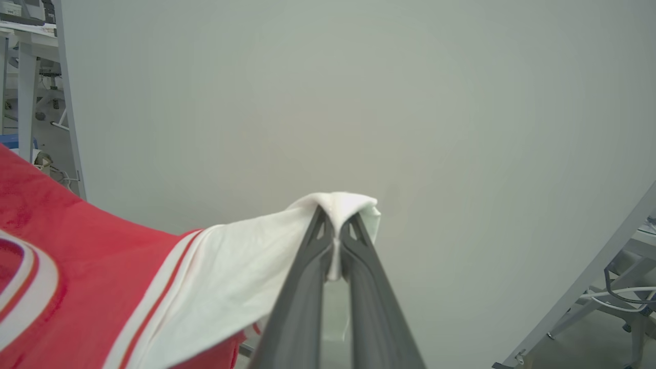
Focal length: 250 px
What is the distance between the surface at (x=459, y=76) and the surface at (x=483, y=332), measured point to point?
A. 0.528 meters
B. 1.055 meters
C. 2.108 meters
A.
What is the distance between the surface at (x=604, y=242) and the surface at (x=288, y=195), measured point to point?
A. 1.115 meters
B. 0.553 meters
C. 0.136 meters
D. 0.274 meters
B.
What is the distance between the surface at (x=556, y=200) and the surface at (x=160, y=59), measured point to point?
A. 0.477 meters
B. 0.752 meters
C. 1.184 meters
B.
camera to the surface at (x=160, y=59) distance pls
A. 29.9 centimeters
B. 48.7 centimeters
B.
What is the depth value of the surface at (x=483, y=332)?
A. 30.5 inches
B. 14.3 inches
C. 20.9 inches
C.
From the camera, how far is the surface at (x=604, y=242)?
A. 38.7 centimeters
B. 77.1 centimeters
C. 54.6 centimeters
A.
